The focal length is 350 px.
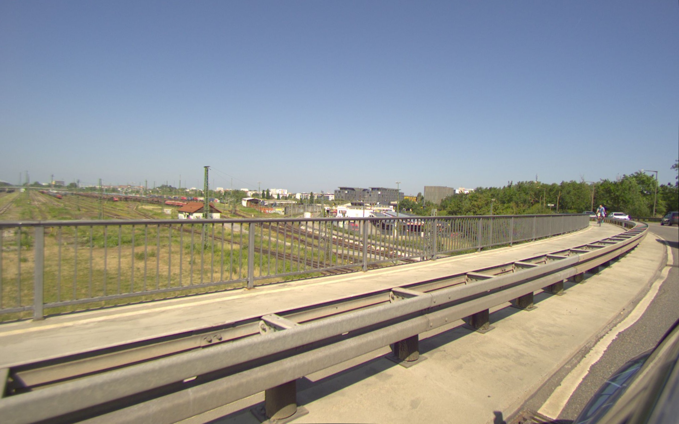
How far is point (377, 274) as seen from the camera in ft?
158

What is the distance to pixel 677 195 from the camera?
52380mm

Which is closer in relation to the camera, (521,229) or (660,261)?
(660,261)

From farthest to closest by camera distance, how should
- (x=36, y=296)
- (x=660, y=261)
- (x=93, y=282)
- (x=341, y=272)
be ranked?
1. (x=341, y=272)
2. (x=93, y=282)
3. (x=36, y=296)
4. (x=660, y=261)

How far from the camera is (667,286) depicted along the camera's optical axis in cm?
674

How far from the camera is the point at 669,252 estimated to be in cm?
1226

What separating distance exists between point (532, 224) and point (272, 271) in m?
35.1

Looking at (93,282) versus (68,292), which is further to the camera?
(93,282)

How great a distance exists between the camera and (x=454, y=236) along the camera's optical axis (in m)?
8.73

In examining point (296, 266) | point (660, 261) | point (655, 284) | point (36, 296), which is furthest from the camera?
point (296, 266)

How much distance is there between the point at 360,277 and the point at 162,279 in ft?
77.2

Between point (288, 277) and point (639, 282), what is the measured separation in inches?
1430

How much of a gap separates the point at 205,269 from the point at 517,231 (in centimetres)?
4198

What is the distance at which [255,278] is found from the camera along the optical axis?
41.4 meters

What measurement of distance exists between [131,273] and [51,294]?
9.73 metres

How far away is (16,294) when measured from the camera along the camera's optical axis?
32.0 meters

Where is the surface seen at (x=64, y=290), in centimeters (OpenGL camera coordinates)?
(-2648, -776, -3434)

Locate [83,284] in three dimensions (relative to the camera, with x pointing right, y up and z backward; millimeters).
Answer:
(-26215, -7704, -36670)

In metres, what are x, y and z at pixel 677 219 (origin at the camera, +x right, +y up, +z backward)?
(36.93, -1.16, -37.82)

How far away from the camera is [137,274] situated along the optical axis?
4177 cm

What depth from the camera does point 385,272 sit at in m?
49.6

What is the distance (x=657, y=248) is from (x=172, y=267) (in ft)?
155
